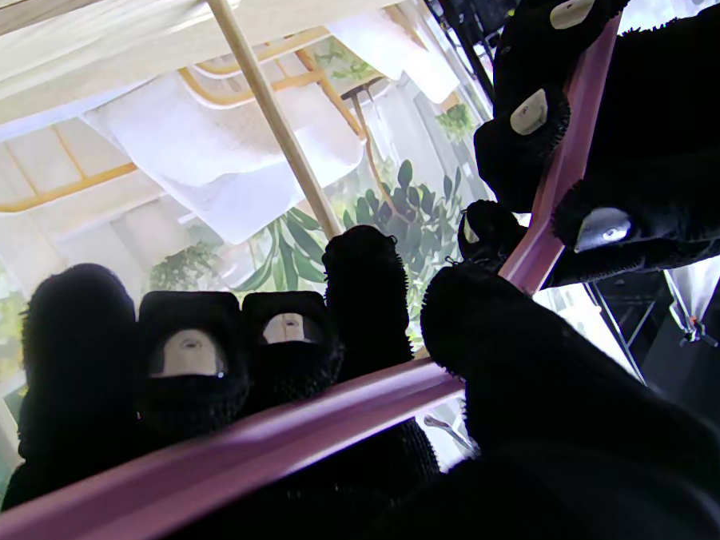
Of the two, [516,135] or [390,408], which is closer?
[390,408]

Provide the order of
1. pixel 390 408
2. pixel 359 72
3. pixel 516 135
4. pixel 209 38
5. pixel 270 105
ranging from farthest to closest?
pixel 359 72, pixel 209 38, pixel 270 105, pixel 516 135, pixel 390 408

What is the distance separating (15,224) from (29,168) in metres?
0.062

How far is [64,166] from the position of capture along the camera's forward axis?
42.8 cm

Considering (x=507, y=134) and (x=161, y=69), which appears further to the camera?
(x=161, y=69)

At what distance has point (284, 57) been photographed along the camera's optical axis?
60.1 centimetres

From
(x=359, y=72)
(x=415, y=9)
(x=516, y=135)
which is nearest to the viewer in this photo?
(x=516, y=135)

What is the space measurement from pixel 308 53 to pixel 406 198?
10.52 inches

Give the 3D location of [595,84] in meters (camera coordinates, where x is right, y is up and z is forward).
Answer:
(0.078, 0.062, 0.158)

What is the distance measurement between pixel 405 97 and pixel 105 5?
529 mm

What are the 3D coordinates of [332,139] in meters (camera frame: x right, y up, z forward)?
(-0.043, 0.191, 0.639)

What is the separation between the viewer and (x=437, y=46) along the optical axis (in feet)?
2.695

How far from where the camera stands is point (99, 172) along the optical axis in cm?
44.9

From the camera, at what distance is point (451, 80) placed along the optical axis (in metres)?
0.818

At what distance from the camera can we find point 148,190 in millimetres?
480

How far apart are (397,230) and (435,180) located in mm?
119

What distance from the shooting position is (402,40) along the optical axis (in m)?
0.737

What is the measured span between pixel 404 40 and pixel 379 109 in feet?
0.482

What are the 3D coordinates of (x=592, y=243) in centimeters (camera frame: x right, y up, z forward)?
(6.6, 0.8, 13.7)

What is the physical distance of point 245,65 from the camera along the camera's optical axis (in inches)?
13.42

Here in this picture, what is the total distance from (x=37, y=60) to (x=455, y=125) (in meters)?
0.658

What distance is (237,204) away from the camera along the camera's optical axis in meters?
0.548
